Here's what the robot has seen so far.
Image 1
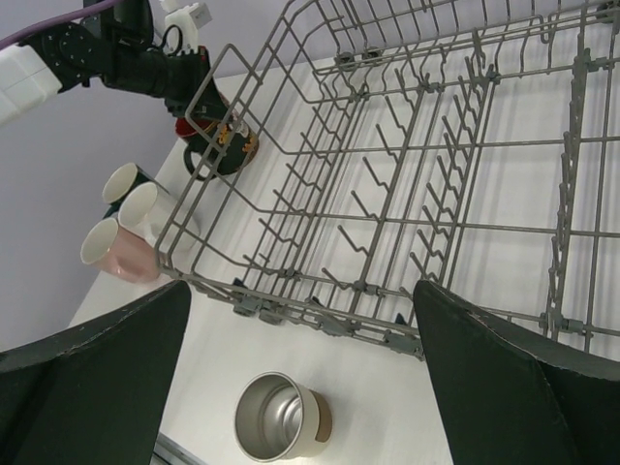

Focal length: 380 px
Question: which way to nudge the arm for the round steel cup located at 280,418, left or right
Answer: left

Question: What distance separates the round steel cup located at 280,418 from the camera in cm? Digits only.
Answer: 40.8

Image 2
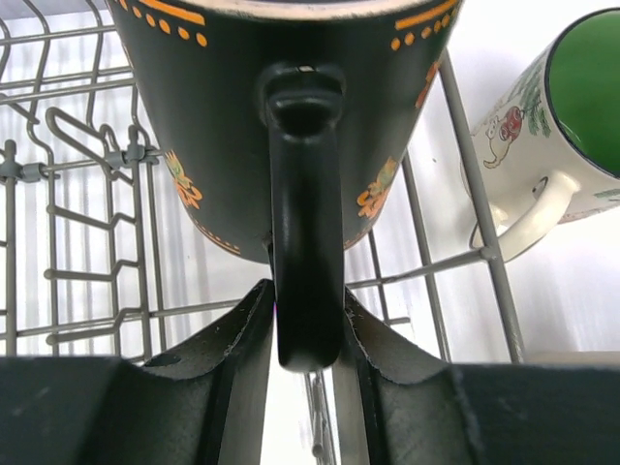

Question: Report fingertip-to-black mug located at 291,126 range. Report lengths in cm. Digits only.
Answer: 8.0

